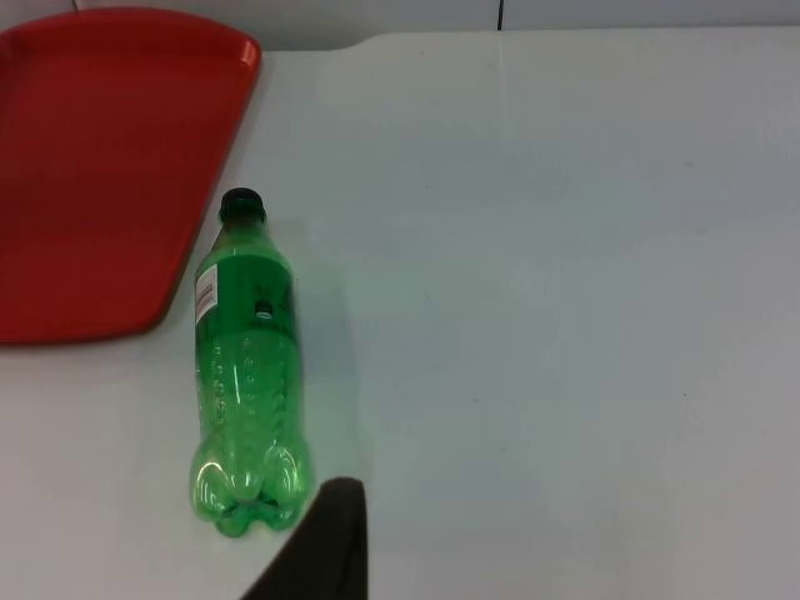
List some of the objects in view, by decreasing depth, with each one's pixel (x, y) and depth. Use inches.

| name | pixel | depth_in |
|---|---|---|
| red plastic tray | [118, 126] | 24.8 |
| green plastic bottle | [251, 461] | 15.1 |

